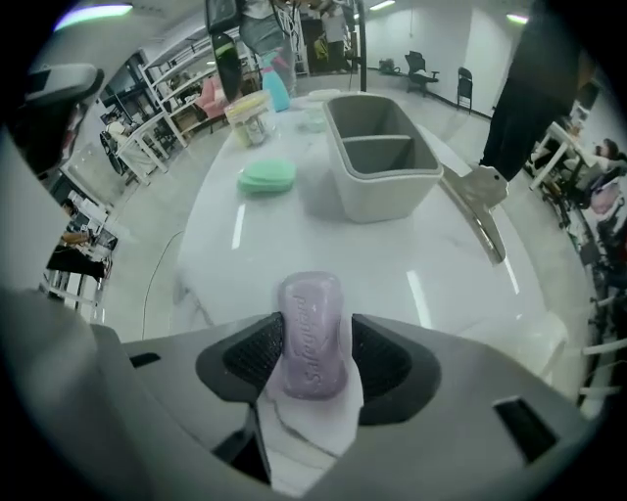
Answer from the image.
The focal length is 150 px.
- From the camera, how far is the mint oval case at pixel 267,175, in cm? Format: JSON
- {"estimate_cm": 16.9}
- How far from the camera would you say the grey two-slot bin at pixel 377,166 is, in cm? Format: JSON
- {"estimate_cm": 14.8}
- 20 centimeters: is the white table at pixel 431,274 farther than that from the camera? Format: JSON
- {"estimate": false}
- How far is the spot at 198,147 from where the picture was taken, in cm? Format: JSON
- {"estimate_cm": 159.4}
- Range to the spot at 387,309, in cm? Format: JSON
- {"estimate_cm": 11.3}
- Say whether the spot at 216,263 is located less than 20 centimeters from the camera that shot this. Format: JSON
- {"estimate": true}
